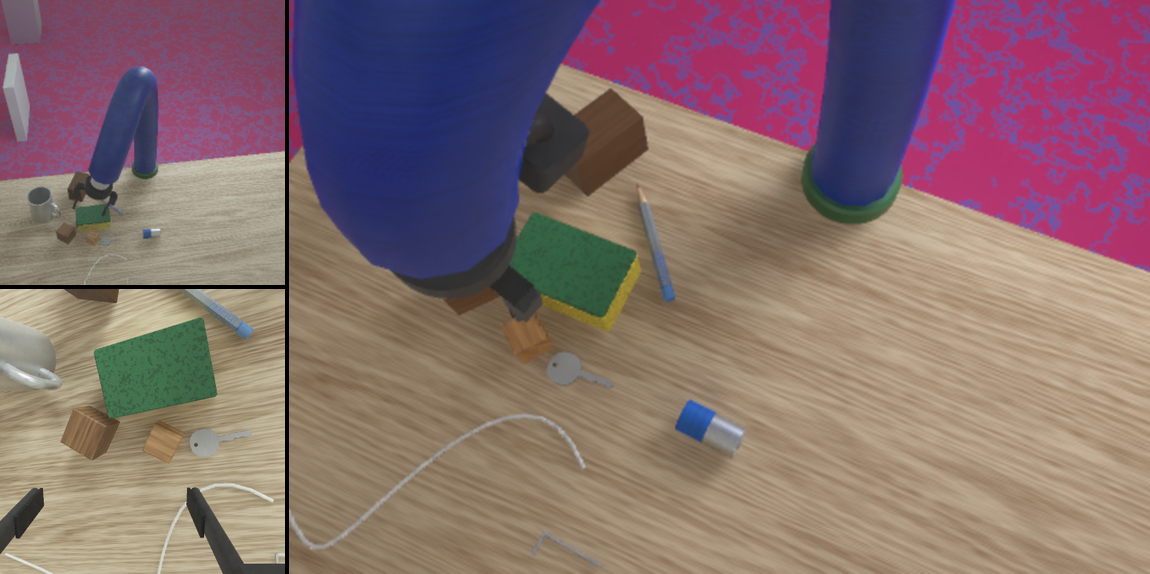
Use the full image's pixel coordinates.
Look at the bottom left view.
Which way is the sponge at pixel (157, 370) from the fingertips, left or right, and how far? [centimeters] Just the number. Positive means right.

2.9

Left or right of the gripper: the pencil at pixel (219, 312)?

right

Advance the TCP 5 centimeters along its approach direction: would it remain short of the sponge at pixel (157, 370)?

yes

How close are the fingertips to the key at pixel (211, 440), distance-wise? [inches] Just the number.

5.8

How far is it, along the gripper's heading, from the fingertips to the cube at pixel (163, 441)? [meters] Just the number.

0.109

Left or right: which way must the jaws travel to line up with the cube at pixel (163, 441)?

right

